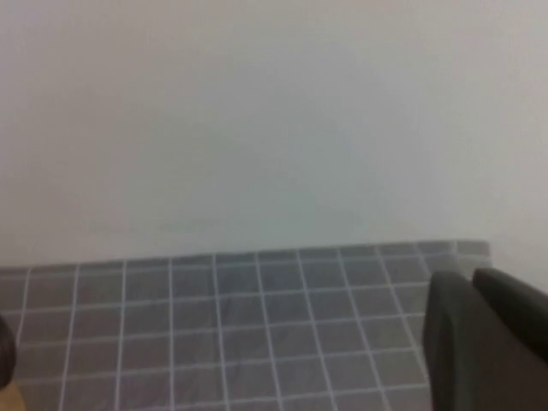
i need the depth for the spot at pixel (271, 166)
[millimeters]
528 millimeters, roughly.

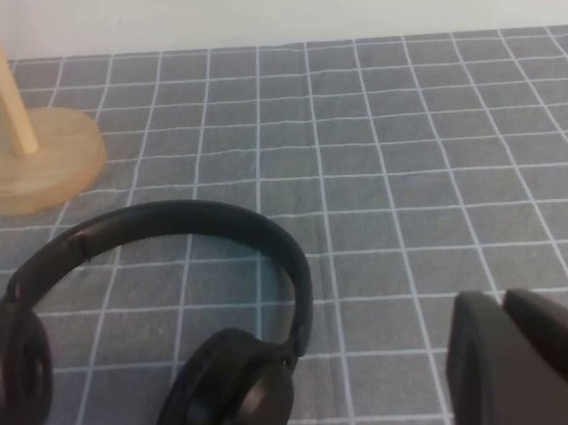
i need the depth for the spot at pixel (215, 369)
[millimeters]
248 millimeters, roughly.

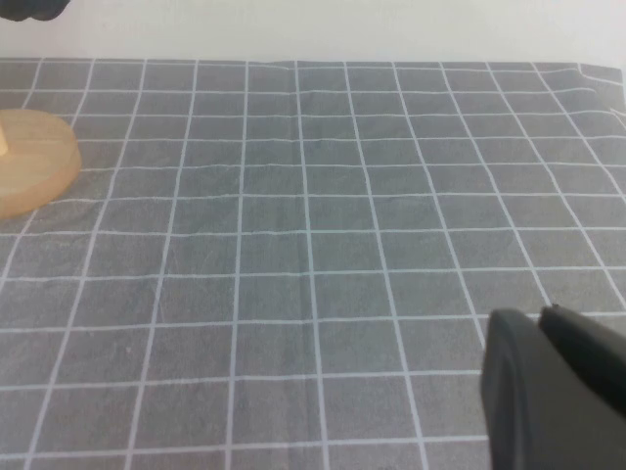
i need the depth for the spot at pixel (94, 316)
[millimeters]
355 millimeters, roughly.

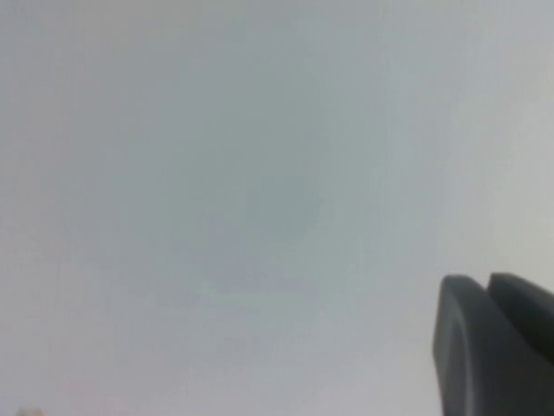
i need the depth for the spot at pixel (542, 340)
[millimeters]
90 millimeters, roughly.

